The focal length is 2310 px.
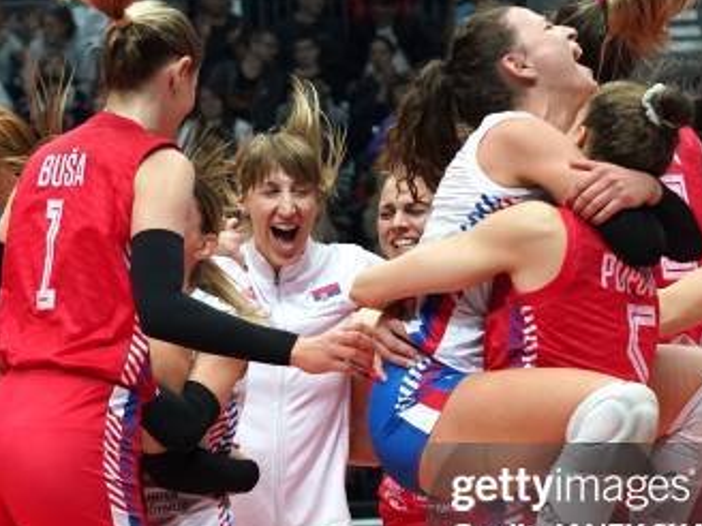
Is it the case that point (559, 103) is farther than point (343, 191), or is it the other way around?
point (343, 191)

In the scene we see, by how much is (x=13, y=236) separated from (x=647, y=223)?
55.4 inches

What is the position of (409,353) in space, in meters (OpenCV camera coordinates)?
(0.13, 0.21, 5.27)

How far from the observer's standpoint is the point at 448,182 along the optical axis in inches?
211

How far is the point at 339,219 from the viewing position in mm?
12478

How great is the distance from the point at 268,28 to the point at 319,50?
36 cm

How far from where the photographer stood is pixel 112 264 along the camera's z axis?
16.6 ft

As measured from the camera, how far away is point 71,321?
5.03m

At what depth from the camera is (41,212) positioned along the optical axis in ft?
16.7

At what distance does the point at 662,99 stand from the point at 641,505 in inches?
36.5

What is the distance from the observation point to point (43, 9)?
13710 mm

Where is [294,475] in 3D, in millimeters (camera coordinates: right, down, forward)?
(-154, 578, 6251)

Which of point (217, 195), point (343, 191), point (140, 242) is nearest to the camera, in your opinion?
point (140, 242)

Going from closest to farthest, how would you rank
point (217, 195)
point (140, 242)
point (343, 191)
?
1. point (140, 242)
2. point (217, 195)
3. point (343, 191)

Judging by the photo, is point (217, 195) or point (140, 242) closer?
point (140, 242)

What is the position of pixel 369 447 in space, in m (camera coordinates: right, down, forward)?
(0.05, 0.53, 6.59)

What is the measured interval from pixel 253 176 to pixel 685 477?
64.4 inches

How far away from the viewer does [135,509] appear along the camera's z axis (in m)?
5.07

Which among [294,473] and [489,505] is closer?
[489,505]

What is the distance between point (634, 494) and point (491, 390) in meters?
0.43

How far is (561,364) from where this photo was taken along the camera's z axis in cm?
511

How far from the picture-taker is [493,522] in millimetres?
5091

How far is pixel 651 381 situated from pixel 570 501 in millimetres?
715
